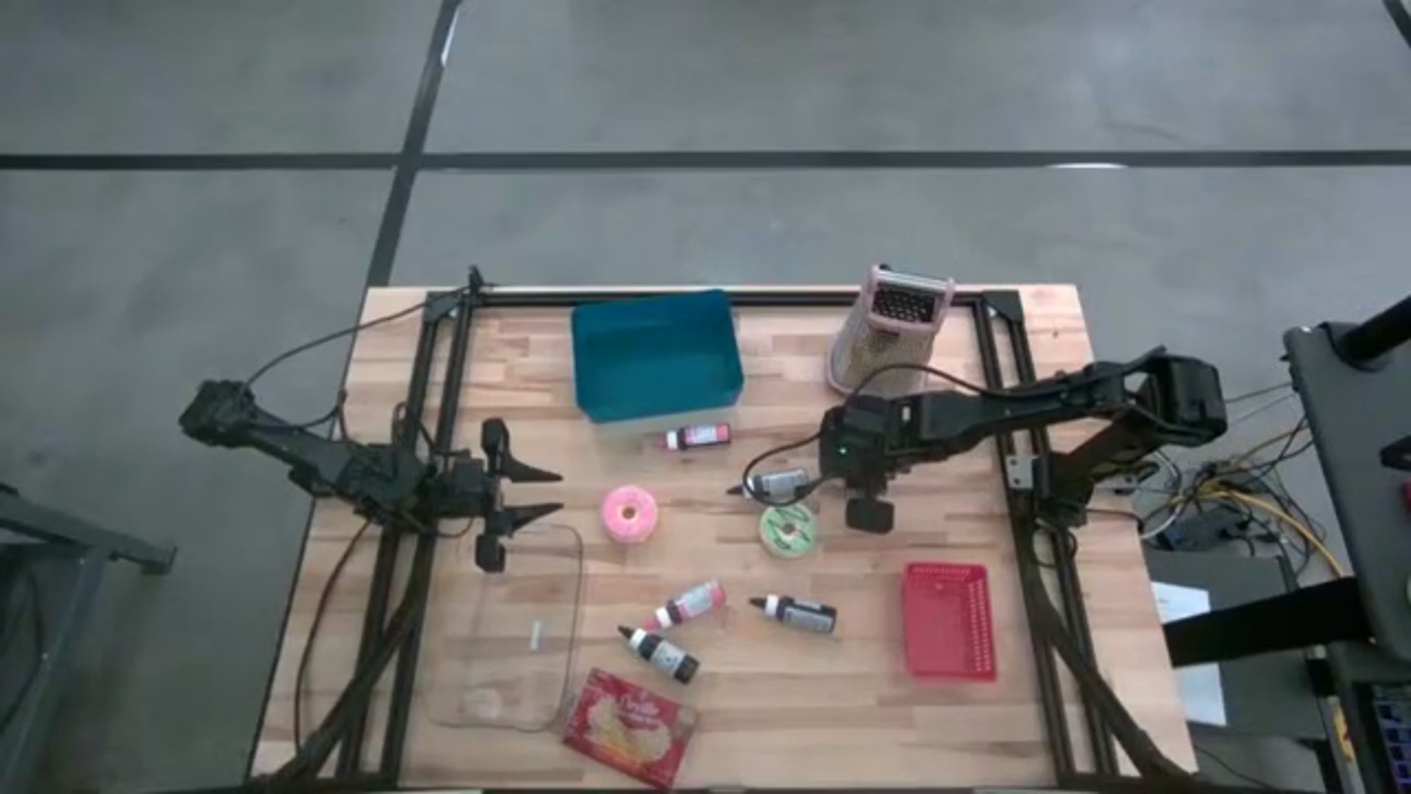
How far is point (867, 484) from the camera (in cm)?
95.7
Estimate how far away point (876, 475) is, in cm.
93.0
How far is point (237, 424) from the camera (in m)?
0.859
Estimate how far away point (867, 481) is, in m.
0.958
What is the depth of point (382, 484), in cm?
77.4
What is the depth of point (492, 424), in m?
0.885
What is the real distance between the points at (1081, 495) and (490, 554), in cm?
72.8
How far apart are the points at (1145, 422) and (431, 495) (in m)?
0.779
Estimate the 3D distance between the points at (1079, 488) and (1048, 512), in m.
0.056
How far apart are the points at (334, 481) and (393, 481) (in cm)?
12.3
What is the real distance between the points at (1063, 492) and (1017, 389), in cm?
22.0
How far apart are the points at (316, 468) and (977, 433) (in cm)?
77.9
